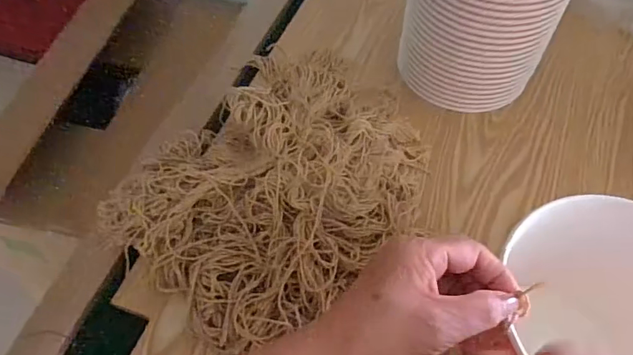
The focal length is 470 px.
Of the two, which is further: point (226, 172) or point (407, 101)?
point (407, 101)

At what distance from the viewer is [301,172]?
0.424m

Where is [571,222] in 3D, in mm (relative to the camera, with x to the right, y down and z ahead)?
(183, 32, 332)

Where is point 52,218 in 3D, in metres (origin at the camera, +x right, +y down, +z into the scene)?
(-0.473, 0.075, 0.865)

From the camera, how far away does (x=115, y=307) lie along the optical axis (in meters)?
0.420

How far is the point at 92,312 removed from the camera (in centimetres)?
42.1

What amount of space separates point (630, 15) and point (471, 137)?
1.102ft

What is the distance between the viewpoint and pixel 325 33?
638 mm

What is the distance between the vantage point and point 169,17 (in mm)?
1053

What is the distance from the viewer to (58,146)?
2.819ft

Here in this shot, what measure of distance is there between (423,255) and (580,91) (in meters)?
0.436

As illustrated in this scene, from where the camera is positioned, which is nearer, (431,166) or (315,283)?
(315,283)

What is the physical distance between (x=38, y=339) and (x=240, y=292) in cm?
17.8

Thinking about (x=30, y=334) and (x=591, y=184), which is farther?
(x=591, y=184)

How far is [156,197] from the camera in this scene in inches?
16.83

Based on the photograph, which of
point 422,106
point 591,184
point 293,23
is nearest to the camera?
point 591,184

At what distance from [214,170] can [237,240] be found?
0.067 m

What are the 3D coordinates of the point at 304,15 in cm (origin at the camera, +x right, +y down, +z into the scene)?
(-1.5, -22.0, 65.5)

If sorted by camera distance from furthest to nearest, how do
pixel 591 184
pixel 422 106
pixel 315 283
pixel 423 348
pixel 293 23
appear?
1. pixel 293 23
2. pixel 422 106
3. pixel 591 184
4. pixel 315 283
5. pixel 423 348

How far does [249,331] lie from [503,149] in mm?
339

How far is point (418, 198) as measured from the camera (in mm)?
476

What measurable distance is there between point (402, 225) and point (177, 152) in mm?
235

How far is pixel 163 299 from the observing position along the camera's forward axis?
41.9cm
